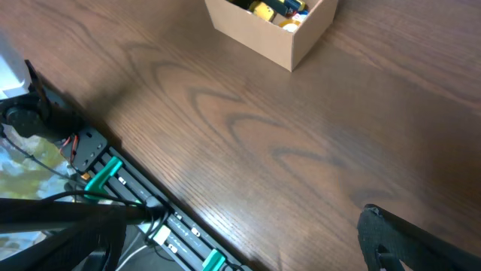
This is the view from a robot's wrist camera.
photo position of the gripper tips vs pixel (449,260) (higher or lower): higher
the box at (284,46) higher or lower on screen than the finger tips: higher
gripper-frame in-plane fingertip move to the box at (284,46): 0.07 metres to the right, 0.04 metres up
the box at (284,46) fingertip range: 0.35 metres
